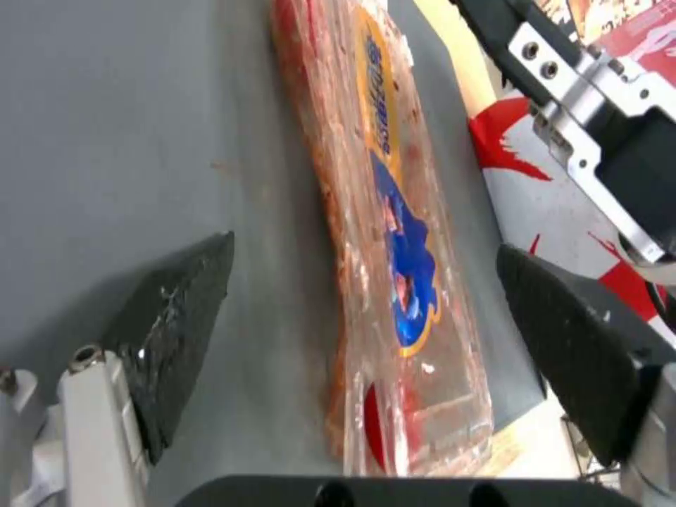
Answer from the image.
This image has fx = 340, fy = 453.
distance from camera to the spot at 233,186	13.6 centimeters.
which nearer the spot at 618,448 vs the spot at 170,205	The spot at 618,448.
the spot at 141,351 range from camera	7.3 centimeters.
measured depth of the spot at 121,151	10.6 centimeters.
the spot at 484,291 distance from lens	31.0 centimeters.
3D distance between the spot at 170,205 and the spot at 618,448	13.3 centimeters.
the spot at 121,151 to the spot at 484,291 straight line	29.0 centimeters.
